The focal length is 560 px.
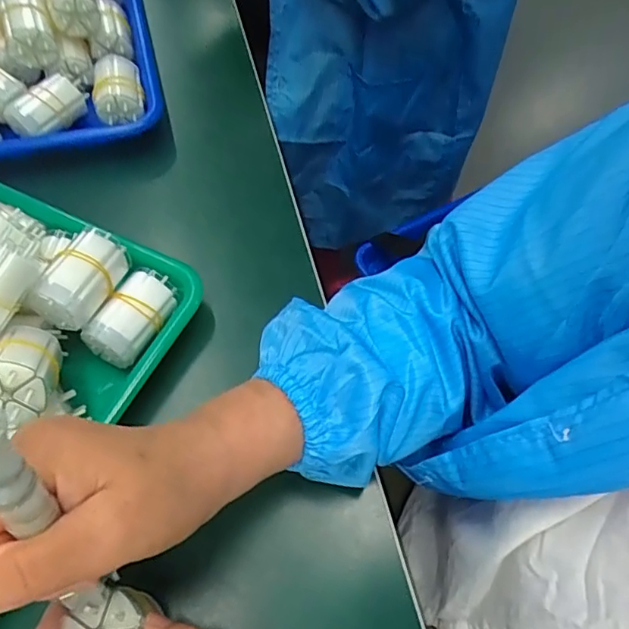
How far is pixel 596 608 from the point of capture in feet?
0.745

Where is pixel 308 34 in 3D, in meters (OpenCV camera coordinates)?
(-0.008, -0.371, 0.736)

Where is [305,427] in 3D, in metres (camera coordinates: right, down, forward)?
(-0.005, 0.060, 0.292)

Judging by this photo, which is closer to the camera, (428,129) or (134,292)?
(134,292)

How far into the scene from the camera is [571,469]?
220mm

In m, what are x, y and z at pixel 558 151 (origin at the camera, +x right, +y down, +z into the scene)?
(0.138, -0.092, 0.314)

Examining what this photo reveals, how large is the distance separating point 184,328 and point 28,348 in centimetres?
11.4

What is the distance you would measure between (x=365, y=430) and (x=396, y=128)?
62.6 centimetres

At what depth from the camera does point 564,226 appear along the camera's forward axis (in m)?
0.251

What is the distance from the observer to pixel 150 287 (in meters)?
0.374

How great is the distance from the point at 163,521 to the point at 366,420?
109mm

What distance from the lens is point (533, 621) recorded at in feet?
0.844

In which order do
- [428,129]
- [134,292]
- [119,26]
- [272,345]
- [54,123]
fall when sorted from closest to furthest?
[272,345] < [134,292] < [54,123] < [119,26] < [428,129]

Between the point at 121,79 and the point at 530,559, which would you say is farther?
the point at 121,79

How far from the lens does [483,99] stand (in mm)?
802

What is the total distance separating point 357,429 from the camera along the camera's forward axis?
284 millimetres

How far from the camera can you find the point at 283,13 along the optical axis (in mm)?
727

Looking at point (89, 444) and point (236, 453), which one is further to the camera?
point (236, 453)

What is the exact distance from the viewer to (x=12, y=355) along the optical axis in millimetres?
308

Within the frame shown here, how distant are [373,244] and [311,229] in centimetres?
22.1

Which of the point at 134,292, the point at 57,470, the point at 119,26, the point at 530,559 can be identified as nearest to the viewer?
the point at 57,470

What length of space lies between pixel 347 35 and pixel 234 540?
0.637 meters

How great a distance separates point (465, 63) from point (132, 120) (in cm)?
48.5
